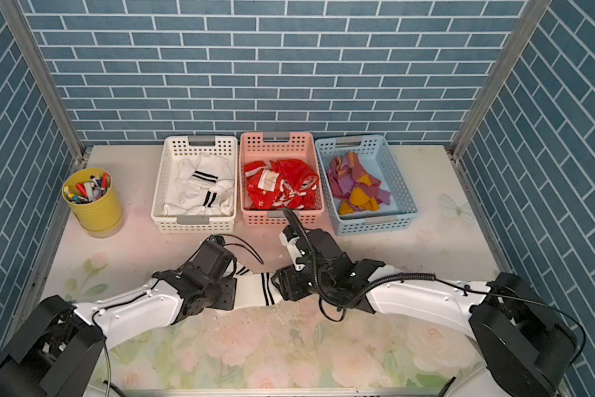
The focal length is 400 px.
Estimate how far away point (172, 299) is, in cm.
60.8
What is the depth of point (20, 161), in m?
0.98
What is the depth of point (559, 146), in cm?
85.9
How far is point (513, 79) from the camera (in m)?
1.02
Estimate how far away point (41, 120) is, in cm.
107.4
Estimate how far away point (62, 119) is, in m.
1.15
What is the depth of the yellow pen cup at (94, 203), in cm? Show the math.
Actual size ≈ 10.7 cm
Endpoints: (74, 213), (114, 193)
Size in pixels = sqrt((114 - 74)^2 + (213 - 193)^2) = 45 px
Distance from the camera = focal length * actual size / size in pixels = 400 * 10.7 / 45 = 95.1 cm
